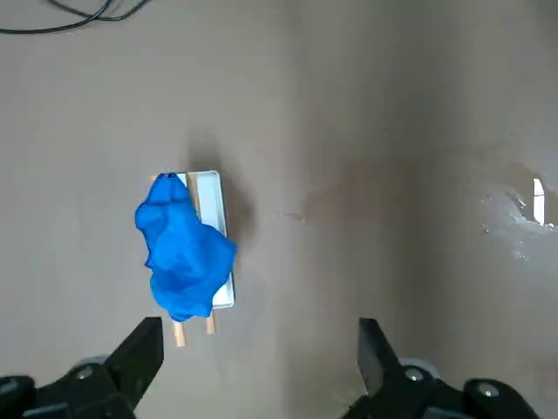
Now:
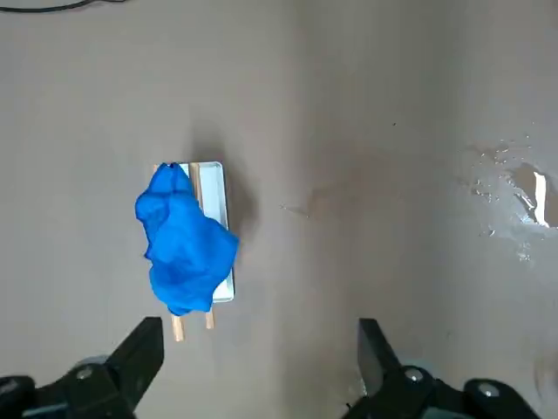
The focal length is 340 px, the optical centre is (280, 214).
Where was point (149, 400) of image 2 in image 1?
[153, 406]
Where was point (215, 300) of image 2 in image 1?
[215, 306]
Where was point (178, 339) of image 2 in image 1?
[179, 344]
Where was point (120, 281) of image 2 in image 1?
[122, 289]
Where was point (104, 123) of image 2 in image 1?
[103, 135]
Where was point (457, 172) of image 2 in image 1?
[450, 174]
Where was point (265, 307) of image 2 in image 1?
[265, 312]
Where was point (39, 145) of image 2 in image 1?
[41, 158]
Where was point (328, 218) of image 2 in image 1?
[324, 222]
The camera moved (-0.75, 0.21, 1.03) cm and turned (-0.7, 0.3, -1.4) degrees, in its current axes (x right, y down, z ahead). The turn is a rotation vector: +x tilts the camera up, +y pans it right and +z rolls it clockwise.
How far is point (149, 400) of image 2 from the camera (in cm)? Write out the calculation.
Same point in image 1: (153, 406)
Lens distortion: small
Corrected for the turn = (153, 406) rotated by (0.7, -0.3, 1.4) degrees = (147, 398)
Parallax in x = 147 - 149 = -2 px, too small to triangulate
Depth ≈ 62.0 cm
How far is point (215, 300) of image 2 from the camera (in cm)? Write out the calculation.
Same point in image 1: (215, 306)
Lens distortion: small
Corrected for the turn = (215, 306) rotated by (0.7, -0.3, 1.4) degrees = (211, 300)
Parallax in x = 211 - 215 = -4 px, too small to triangulate
Depth ≈ 58.7 cm
